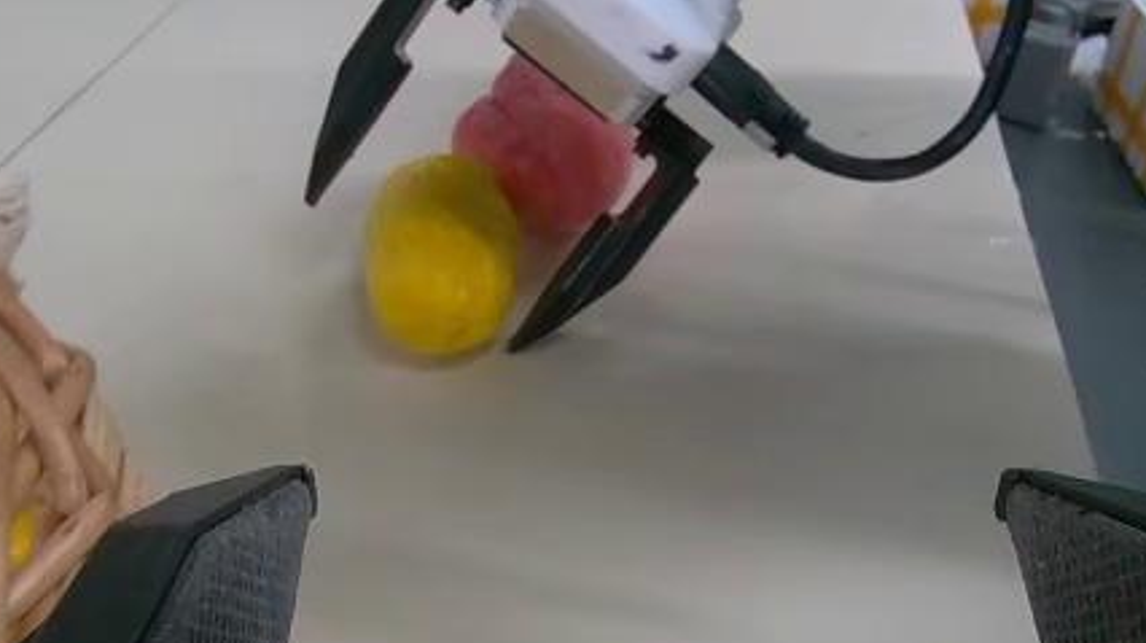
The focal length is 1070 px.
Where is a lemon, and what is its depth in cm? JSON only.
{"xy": [442, 230], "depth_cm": 30.5}
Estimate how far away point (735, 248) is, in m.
0.365
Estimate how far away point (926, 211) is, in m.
0.389
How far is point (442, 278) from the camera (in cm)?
29.9
